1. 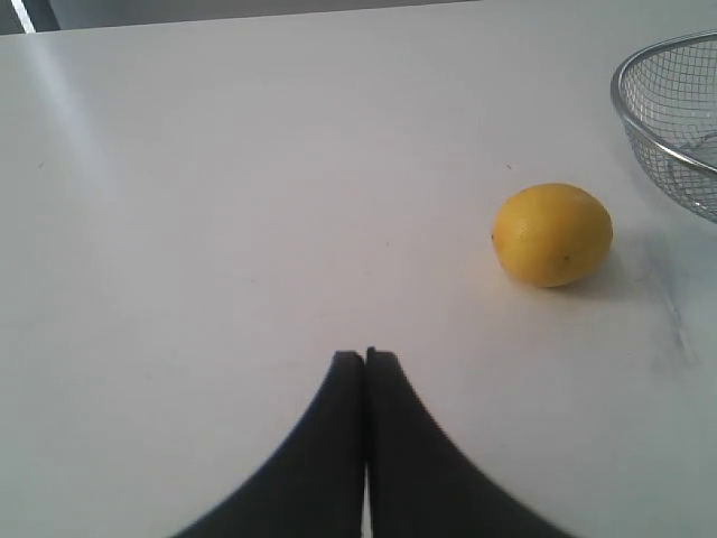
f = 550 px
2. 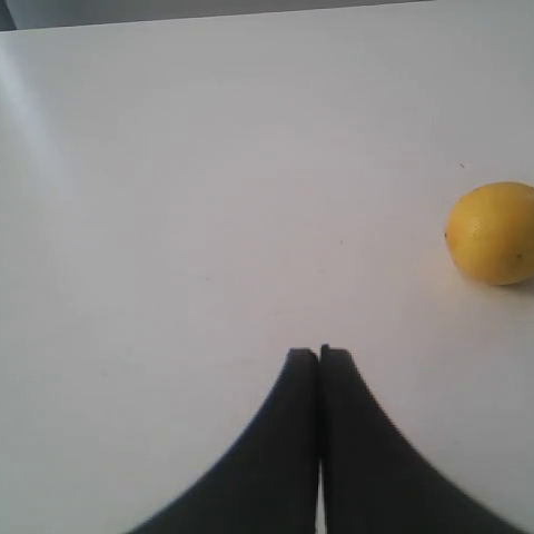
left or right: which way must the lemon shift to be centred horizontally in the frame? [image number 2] Left
